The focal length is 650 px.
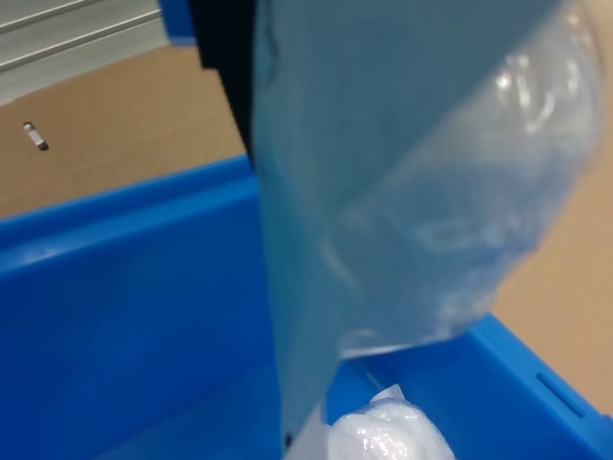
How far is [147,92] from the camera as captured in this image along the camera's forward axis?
1.359 feet

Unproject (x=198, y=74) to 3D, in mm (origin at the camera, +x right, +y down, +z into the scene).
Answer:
(-71, -103, 430)

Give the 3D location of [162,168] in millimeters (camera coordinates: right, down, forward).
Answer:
(-83, -36, 376)

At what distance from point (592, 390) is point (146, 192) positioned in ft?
0.77

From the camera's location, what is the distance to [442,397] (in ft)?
0.92

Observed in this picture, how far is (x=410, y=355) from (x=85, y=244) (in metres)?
0.16

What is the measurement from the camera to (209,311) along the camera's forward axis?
0.793 ft

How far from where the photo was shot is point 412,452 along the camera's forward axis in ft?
0.77

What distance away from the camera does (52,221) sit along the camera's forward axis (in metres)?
0.18

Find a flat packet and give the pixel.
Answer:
[396,174]

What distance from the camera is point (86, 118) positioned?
0.40 metres

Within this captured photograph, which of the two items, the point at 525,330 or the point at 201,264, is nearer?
the point at 201,264

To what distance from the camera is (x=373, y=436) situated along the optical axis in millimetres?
234

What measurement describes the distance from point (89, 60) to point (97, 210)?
0.907 feet

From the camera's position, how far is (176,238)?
20.2 centimetres

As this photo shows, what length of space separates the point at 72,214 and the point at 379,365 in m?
0.17

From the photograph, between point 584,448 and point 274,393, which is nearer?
point 584,448

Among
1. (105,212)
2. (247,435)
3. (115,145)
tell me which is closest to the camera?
(105,212)
